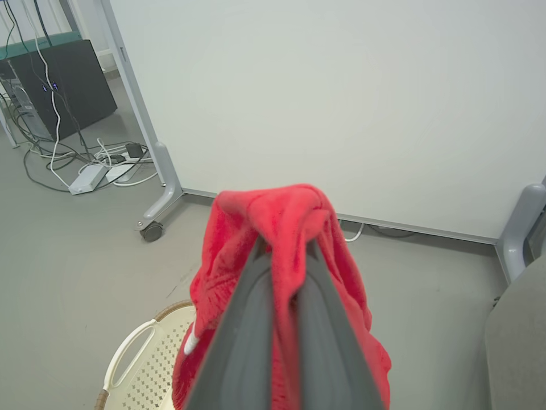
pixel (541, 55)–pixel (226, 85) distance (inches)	23.3
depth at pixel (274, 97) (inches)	24.4
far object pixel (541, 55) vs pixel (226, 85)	pixel (226, 85)
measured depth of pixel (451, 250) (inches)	27.6
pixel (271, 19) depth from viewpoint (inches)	20.7
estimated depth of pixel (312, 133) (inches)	25.1
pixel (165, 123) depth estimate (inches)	31.1
